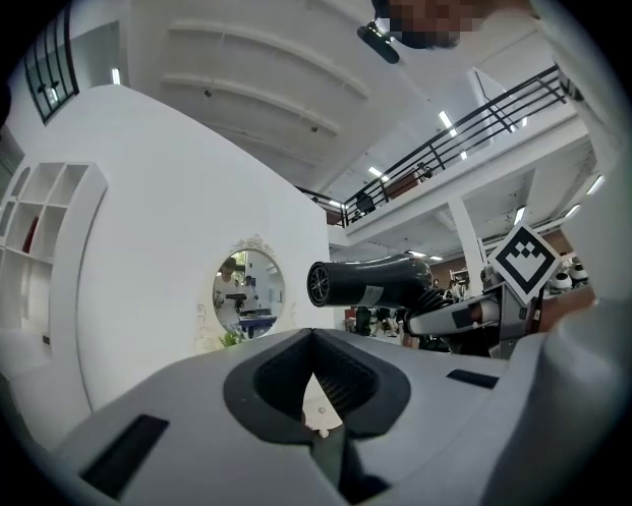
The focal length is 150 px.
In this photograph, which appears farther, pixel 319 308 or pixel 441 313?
pixel 319 308

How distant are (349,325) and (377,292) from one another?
181.94 inches

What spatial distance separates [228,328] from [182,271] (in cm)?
41.0

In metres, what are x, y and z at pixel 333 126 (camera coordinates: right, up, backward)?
(0.541, 3.914, -3.942)

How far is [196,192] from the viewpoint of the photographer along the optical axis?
2.725 ft

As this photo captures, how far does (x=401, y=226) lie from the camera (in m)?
2.88

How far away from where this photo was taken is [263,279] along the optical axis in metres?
0.97

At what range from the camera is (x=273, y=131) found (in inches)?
156.68

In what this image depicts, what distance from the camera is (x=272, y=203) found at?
1.16m

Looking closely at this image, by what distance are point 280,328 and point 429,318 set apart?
933 mm

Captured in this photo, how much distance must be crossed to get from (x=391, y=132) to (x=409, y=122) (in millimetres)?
648

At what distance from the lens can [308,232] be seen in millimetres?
1289

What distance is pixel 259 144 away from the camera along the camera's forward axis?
13.973 feet

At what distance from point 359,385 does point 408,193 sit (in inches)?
124.80

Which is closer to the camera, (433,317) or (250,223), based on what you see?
(433,317)

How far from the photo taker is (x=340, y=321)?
4332 millimetres

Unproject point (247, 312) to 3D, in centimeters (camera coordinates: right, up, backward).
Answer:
(-41.4, -36.0, -85.4)

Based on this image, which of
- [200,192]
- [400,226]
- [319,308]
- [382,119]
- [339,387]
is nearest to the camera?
[339,387]

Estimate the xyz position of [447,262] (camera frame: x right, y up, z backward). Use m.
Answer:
(5.336, -0.375, -5.126)

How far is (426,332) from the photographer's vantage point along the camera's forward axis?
14.4 cm

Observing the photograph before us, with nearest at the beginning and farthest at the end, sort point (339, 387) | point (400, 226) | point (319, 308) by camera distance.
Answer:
point (339, 387) → point (319, 308) → point (400, 226)

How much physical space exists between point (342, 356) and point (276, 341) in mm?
40

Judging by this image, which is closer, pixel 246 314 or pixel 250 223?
pixel 246 314
